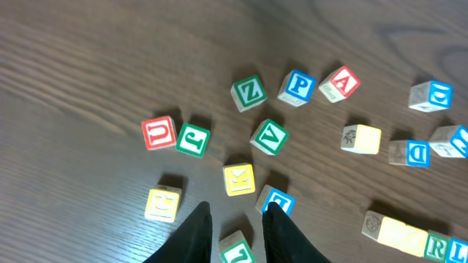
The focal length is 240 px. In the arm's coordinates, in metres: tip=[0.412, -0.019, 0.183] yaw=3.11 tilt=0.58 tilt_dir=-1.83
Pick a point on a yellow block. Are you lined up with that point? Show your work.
Yellow block: pixel (239, 181)
Spot straight below the gripper: (211, 177)
Gap right in the picture ≈ 0.029 m
Gap up in the picture ≈ -0.002 m
Picture right, in the arm's axes = (cos(yaw), sin(yaw)) = (cos(3.11), sin(3.11)) = (-1.000, 0.032)
Picture up, in the arm's axes = (-sin(yaw), cos(yaw)) = (-0.032, -1.000)
Move = gap right * picture right + gap up * picture up = 0.029 * (-1.000, 0.032) + (-0.002) * (-0.032, -1.000) = (-0.029, 0.003) m
Target = tip + move = (0.412, -0.019) + (-0.029, 0.003) = (0.383, -0.016) m
Length of the move = sqrt((-0.029)^2 + 0.003^2) = 0.029 m
Lined up (within 0.02 m)? 0.029 >= 0.02, so no
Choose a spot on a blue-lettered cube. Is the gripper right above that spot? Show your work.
Blue-lettered cube: pixel (295, 94)
Spot straight below the gripper: (211, 177)
Gap right in the picture ≈ 0.091 m
Gap up in the picture ≈ 0.095 m
Picture right, in the arm's axes = (cos(yaw), sin(yaw)) = (cos(3.11), sin(3.11)) = (-1.000, 0.032)
Picture up, in the arm's axes = (-sin(yaw), cos(yaw)) = (-0.032, -1.000)
Move = gap right * picture right + gap up * picture up = 0.091 * (-1.000, 0.032) + 0.095 * (-0.032, -1.000) = (-0.094, -0.092) m
Target = tip + move = (0.412, -0.019) + (-0.094, -0.092) = (0.318, -0.111) m
Length of the move = sqrt((-0.094)^2 + (-0.092)^2) = 0.132 m
Lined up (within 0.02 m)? 0.132 >= 0.02, so no
